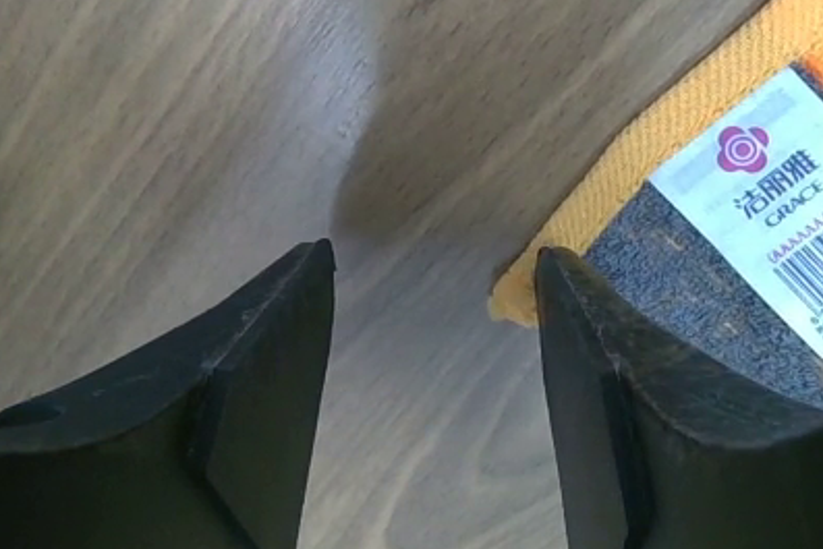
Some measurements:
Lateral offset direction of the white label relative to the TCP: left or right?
right

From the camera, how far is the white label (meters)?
0.145

